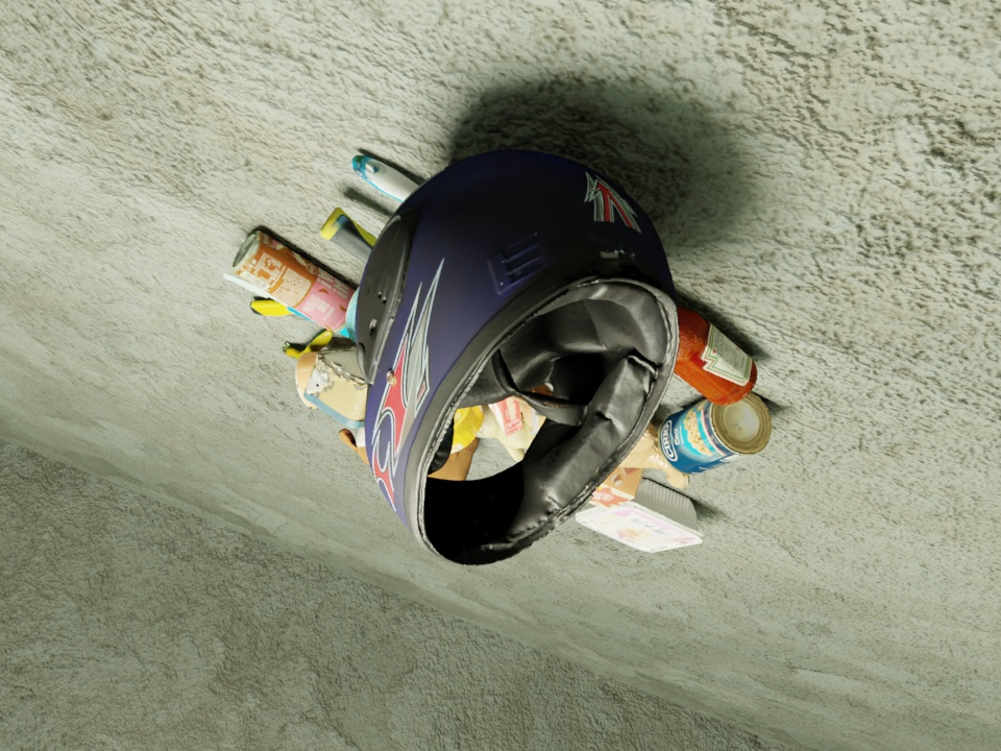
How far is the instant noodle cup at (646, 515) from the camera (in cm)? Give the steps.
Opposite edges: (575, 516), (702, 541)
Physical size ≈ 19.1 cm
Apparent size = √((702 − 575)² + (541 − 516)²) = 129 px
Focal length ≈ 960 px
Depth = focal length × physical size / apparent size = 960 × 19.1 / 129 = 142.1 cm
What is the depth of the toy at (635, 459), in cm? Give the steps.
Opposite edges: (510, 452), (687, 483)
Physical size ≈ 21.8 cm
Apparent size = √((687 − 510)² + (483 − 452)²) = 180 px
Depth = focal length × physical size / apparent size = 960 × 21.8 / 180 = 116.3 cm
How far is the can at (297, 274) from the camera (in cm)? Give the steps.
Opposite edges: (238, 251), (346, 311)
Physical size ≈ 14.5 cm
Apparent size = √((346 − 238)² + (311 − 251)²) = 124 px
Depth = focal length × physical size / apparent size = 960 × 14.5 / 124 = 112.3 cm
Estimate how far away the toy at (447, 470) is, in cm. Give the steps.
Opposite edges: (338, 437), (478, 447)
Physical size ≈ 20.8 cm
Apparent size = √((478 − 338)² + (447 − 437)²) = 140 px
Depth = focal length × physical size / apparent size = 960 × 20.8 / 140 = 142.6 cm
